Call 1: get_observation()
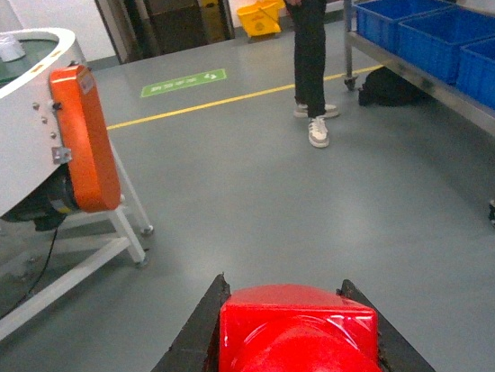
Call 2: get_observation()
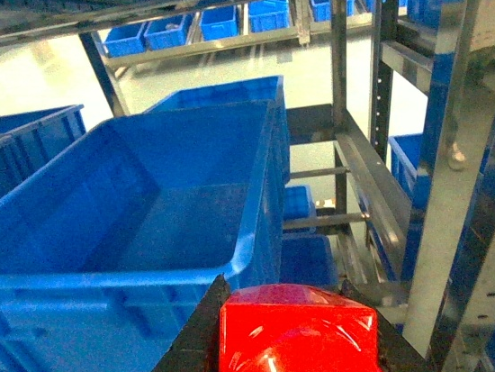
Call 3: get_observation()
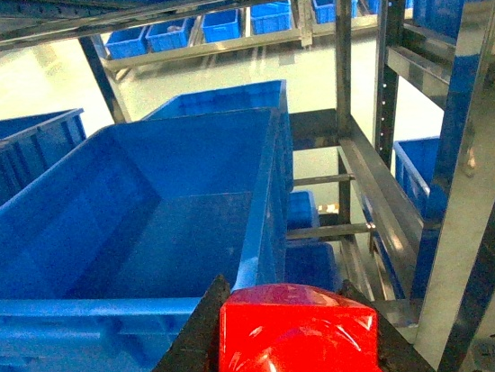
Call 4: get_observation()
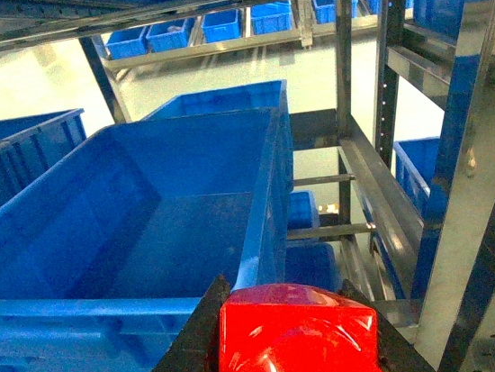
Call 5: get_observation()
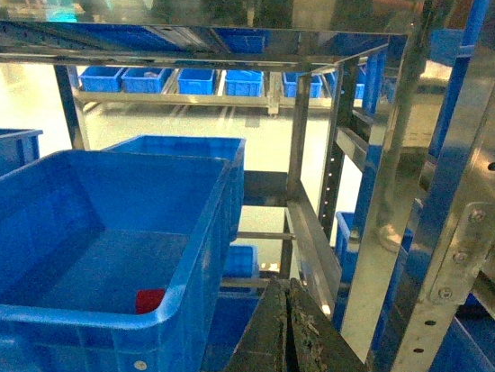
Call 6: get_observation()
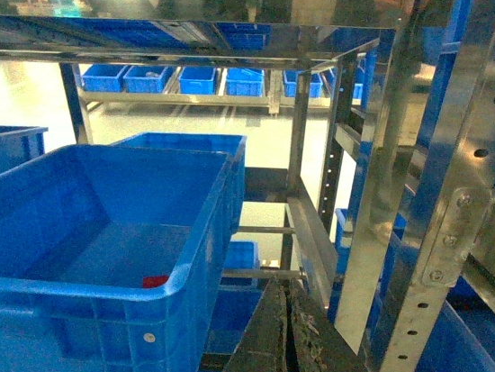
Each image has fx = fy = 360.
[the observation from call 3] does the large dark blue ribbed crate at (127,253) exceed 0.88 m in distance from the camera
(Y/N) N
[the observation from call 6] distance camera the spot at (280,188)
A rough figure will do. 1.1 m
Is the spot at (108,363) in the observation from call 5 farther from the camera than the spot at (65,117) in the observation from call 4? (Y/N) N
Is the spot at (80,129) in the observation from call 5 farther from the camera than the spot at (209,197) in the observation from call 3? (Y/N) Y
